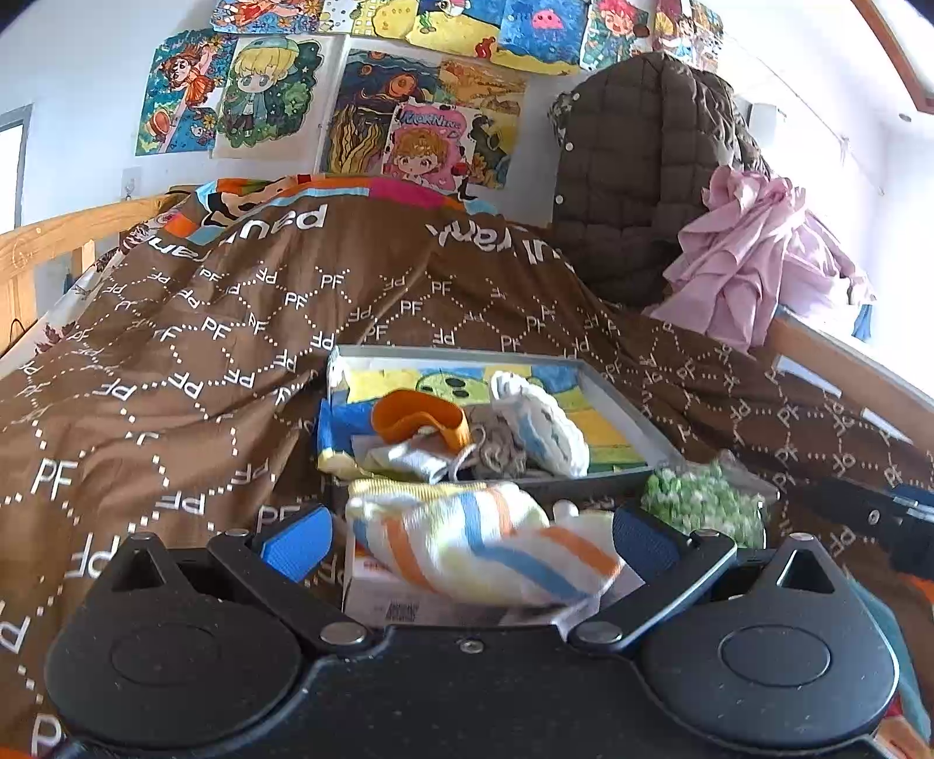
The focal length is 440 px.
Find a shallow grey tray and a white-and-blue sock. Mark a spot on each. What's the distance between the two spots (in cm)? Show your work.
Shallow grey tray: at (621, 413), depth ≈ 53.1 cm
White-and-blue sock: at (543, 422), depth ≈ 37.3 cm
Offset in the image plane ≈ 12.8 cm
Depth offset = 53.1 - 37.3 = 15.8 cm
Straight-line distance = √(offset in the image plane² + depth offset²) = √(12.8² + 15.8²) = 20.3 cm
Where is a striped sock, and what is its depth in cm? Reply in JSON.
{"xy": [478, 547], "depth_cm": 23.7}
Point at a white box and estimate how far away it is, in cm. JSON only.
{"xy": [403, 605], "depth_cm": 23.2}
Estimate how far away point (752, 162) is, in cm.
80.1
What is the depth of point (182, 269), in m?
0.553
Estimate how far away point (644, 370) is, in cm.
62.8
